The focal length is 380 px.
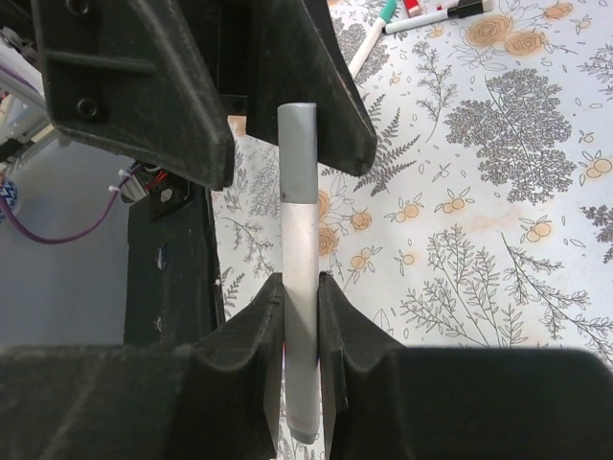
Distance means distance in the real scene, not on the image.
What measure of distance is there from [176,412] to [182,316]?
376 mm

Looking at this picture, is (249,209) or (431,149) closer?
(431,149)

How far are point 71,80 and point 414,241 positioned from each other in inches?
9.71

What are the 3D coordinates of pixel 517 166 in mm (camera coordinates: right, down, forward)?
(160, -52, 283)

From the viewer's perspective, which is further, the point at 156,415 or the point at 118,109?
the point at 118,109

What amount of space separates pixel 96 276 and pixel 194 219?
0.171 metres

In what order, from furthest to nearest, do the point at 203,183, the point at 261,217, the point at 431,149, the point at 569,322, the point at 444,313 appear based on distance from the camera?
the point at 261,217, the point at 431,149, the point at 444,313, the point at 569,322, the point at 203,183

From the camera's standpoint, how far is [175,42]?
0.088m

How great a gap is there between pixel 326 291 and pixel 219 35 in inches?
4.29

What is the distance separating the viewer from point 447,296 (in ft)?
0.878

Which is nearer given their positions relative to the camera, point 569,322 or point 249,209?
point 569,322

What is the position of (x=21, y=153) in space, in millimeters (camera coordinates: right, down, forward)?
(-663, -187, 864)

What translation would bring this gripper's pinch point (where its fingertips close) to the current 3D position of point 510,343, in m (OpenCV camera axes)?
(0.131, 0.050, 0.087)

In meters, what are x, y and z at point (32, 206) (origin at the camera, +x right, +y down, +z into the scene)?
(-0.518, -0.052, 0.702)

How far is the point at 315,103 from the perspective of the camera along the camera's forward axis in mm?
123

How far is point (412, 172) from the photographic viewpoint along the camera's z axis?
0.326 metres

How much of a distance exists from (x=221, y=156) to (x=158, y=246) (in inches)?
16.06

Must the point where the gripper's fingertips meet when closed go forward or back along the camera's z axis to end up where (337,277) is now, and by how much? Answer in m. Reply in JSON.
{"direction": "forward", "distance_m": 0.169}

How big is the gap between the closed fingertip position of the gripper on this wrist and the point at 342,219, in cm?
19.7

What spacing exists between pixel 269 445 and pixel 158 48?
0.308ft

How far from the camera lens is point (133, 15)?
9.7 cm

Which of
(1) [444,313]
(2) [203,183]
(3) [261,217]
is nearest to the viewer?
(2) [203,183]

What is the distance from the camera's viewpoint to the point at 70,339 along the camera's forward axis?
1.515 ft

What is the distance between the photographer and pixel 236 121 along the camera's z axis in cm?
48.8

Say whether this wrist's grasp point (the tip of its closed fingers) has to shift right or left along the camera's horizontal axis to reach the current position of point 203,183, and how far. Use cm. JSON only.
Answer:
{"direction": "left", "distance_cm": 2.2}

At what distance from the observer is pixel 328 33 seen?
12.3 cm

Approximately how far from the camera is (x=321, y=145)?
0.405ft
